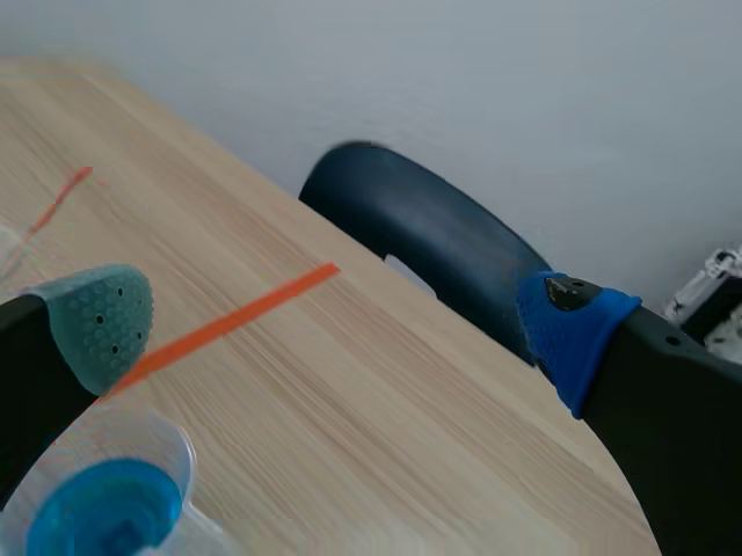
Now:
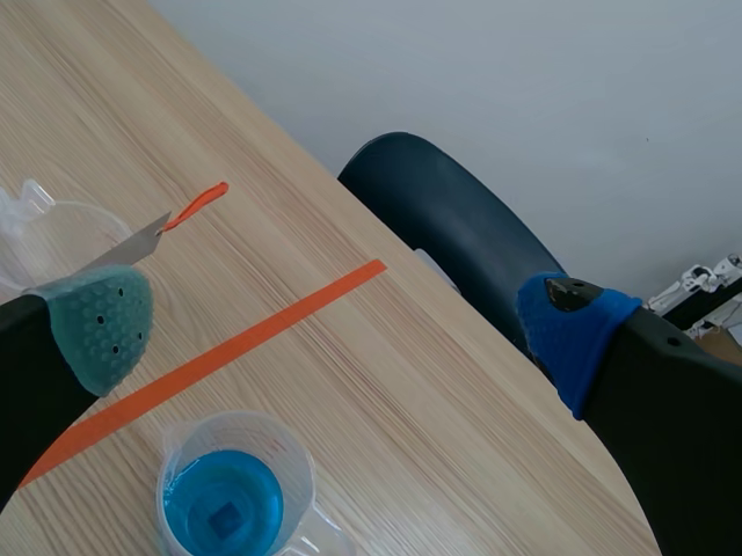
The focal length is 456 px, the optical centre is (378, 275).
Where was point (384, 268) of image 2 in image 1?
[337, 270]
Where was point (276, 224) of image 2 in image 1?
[219, 238]
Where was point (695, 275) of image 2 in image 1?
[718, 260]
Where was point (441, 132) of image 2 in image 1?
[421, 150]
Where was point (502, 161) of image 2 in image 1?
[490, 170]
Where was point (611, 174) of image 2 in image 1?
[605, 167]
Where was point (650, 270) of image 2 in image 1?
[671, 263]
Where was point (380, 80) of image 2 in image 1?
[352, 107]
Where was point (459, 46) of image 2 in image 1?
[423, 63]
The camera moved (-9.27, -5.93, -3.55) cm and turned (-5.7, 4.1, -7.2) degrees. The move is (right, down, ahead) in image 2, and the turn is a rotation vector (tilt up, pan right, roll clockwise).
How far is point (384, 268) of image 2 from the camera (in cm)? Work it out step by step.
In image 1: (337, 270)
Lens distortion: small
Without the rotation = (337, 270) rotated by (5.7, -4.1, 7.2) degrees = (307, 217)
Parallax in x = 307 - 384 = -77 px
Pixels from centre = 307 - 378 = -71 px
Depth = (focal length · move right - pixels from centre · move ahead) / parallax = (456 · (-9.27) - (-71) · (-3.55)) / (-77) = (-4227.12 - 252.05) / (-77) = -4479.17 / (-77) = 58.2 cm
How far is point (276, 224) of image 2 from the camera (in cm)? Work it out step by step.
In image 1: (219, 238)
Lens distortion: small
Without the rotation = (219, 238) rotated by (5.7, -4.1, 7.2) degrees = (188, 167)
Parallax in x = 188 - 276 = -88 px
Pixels from centre = 188 - 378 = -190 px
Depth = (focal length · move right - pixels from centre · move ahead) / parallax = (456 · (-9.27) - (-190) · (-3.55)) / (-88) = (-4227.12 - 674.5) / (-88) = -4901.62 / (-88) = 55.7 cm
